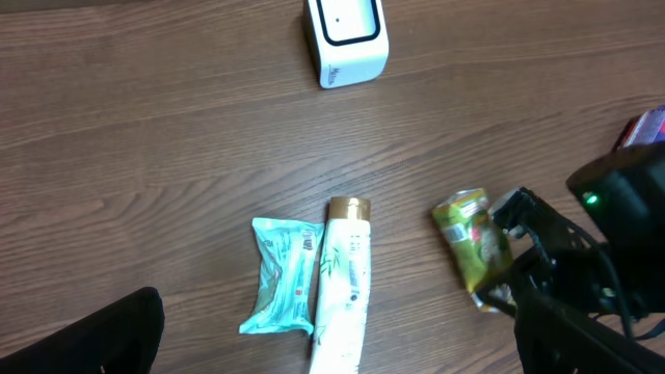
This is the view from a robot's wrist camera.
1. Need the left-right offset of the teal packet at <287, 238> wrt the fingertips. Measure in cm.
Roughly 5.3 centimetres to the left.
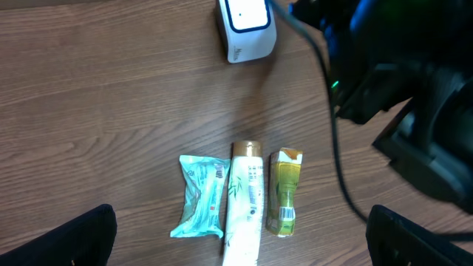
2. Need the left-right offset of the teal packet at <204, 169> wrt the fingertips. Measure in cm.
Roughly 5.3 centimetres to the left.
